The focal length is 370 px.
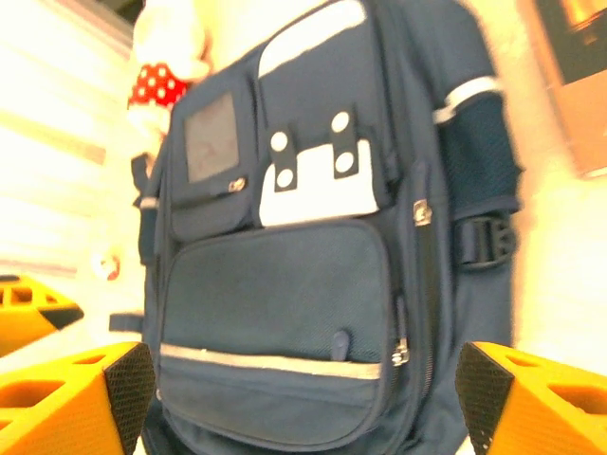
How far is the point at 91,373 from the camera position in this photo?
0.07 meters

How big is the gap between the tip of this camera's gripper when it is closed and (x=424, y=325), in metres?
0.16

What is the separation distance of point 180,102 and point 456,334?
1.222ft

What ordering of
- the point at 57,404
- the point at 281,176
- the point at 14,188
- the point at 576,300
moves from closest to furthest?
the point at 57,404, the point at 576,300, the point at 281,176, the point at 14,188

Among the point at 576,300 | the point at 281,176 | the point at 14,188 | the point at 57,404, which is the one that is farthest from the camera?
the point at 14,188

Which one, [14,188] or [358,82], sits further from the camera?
[14,188]

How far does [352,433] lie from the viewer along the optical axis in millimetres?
230

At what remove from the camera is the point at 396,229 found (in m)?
0.25

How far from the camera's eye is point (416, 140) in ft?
0.85

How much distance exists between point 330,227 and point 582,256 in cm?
16.3

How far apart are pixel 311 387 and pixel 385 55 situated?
252 millimetres

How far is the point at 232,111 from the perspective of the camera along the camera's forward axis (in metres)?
0.37

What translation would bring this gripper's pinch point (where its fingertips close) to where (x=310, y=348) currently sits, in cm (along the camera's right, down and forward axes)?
(0.3, 5.1, 16.9)

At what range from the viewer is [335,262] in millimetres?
266

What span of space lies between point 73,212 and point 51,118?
0.17 meters

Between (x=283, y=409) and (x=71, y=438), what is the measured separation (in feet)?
0.73

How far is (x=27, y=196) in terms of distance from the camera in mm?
621

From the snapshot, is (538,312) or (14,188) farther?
(14,188)

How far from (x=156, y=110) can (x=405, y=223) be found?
0.39m

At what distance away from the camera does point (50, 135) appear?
0.65 m

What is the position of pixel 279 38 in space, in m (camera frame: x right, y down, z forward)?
(-0.024, -0.173, 0.339)

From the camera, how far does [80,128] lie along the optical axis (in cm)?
68.5

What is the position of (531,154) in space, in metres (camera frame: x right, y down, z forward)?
(0.161, -0.051, 0.260)

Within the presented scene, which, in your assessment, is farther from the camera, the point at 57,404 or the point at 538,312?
the point at 538,312

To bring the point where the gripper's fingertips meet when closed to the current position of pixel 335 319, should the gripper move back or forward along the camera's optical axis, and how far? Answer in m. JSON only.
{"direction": "forward", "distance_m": 0.163}

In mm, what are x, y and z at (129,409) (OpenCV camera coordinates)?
(-41, 42, 85)

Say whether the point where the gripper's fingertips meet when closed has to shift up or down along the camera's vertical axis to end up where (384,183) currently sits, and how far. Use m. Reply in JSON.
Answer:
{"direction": "up", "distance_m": 0.066}
